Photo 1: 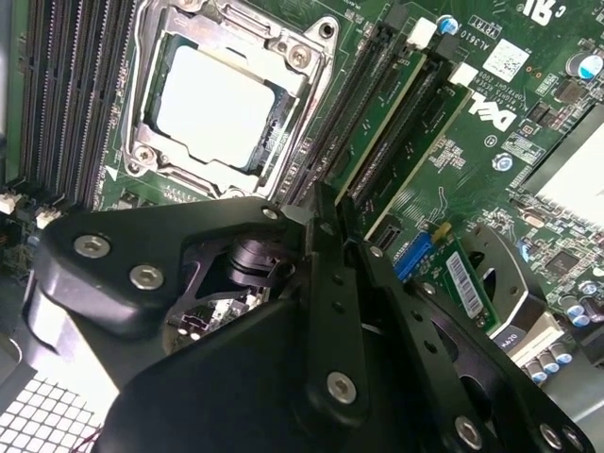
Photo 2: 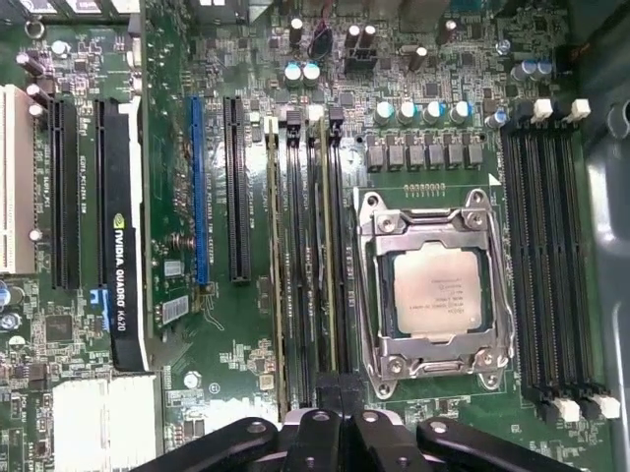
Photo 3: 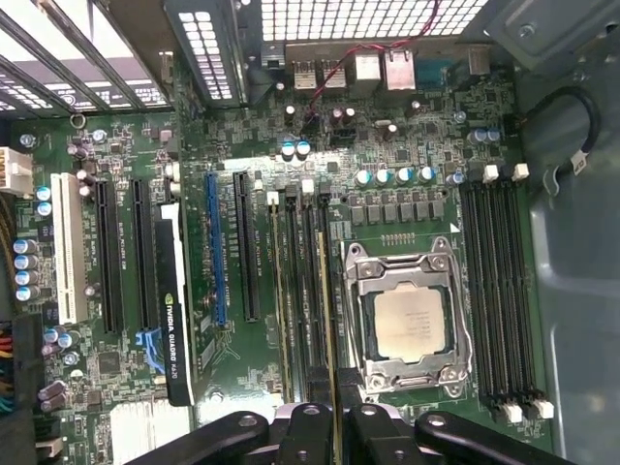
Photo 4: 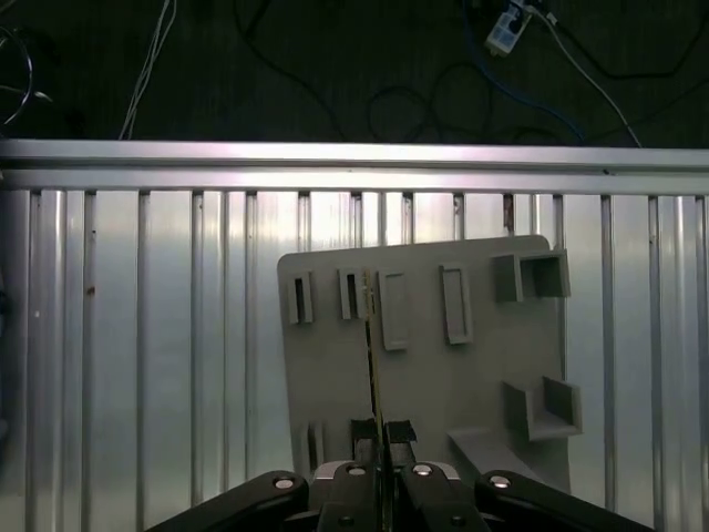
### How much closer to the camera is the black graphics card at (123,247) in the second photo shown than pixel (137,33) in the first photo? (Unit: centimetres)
2.6 cm

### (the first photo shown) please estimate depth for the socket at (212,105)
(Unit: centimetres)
about 15.5 cm

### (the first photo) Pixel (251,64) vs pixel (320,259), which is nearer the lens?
pixel (320,259)

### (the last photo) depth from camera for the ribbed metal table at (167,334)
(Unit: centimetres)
about 32.6 cm

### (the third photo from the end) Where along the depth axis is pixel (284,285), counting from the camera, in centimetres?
about 19.2 cm

